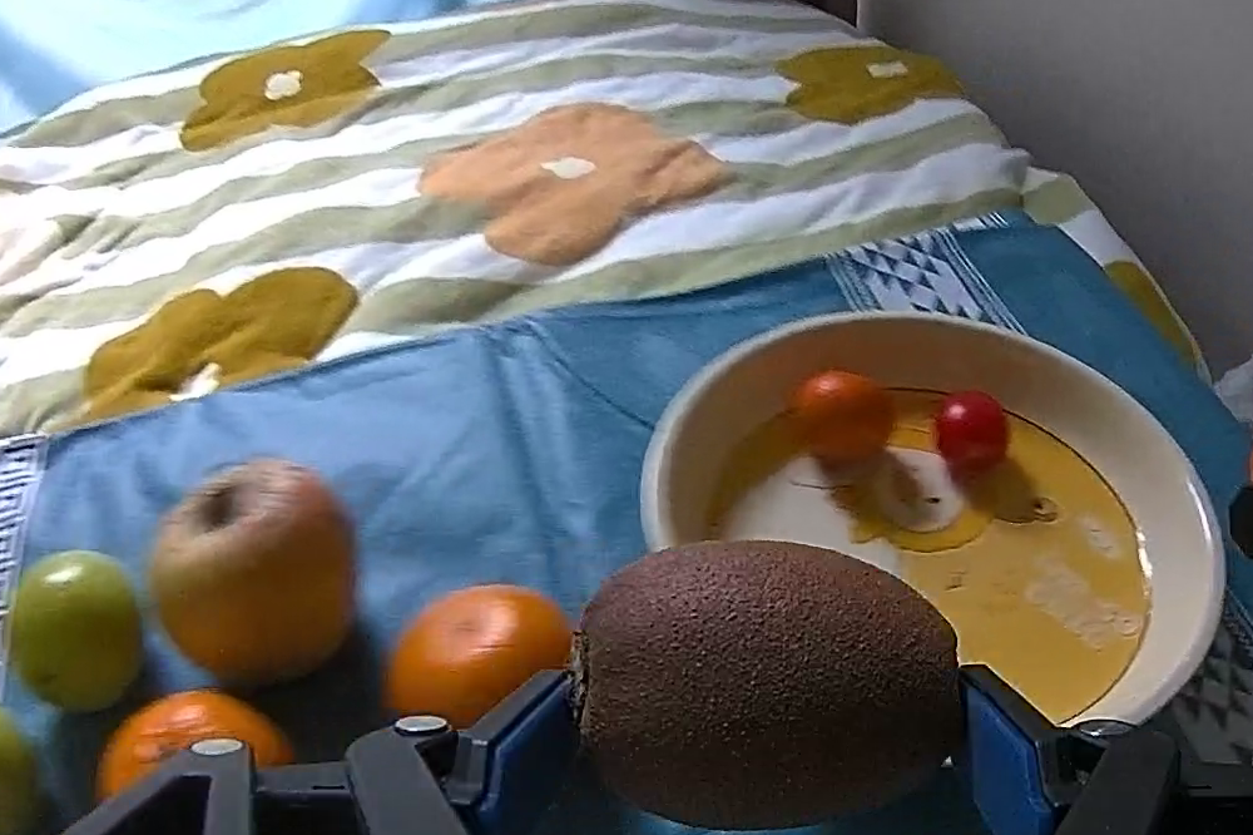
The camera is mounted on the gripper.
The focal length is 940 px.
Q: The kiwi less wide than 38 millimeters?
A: Nope
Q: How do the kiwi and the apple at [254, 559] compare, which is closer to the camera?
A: The kiwi
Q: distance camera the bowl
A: 347 millimeters
